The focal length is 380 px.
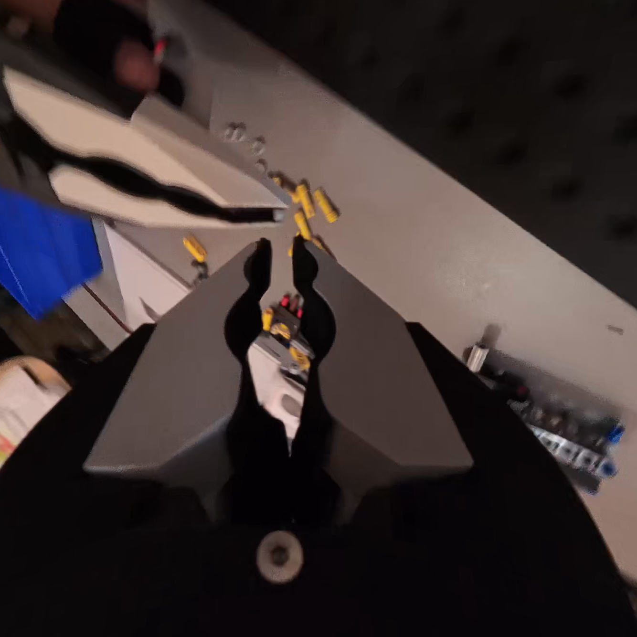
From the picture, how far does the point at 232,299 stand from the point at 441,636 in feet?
0.255

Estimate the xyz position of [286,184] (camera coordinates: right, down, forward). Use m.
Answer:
(-0.022, -0.084, 0.232)

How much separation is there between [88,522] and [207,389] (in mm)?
29

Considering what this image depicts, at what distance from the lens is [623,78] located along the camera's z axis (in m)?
0.113

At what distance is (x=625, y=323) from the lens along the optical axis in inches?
6.81

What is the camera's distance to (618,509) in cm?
23.3

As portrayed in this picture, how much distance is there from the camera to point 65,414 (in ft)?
0.230

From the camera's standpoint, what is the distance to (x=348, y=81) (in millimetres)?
156

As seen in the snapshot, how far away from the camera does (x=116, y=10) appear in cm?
11.9

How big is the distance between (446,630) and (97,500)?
0.165ft

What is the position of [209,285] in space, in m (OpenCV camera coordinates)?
(-0.032, -0.010, 0.107)

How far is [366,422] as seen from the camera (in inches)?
2.93

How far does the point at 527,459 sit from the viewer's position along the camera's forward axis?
0.234 ft

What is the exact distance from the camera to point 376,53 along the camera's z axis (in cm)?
14.3

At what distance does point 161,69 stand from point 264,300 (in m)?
0.197

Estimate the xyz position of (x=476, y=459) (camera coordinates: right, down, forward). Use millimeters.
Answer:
(26, 24, 71)
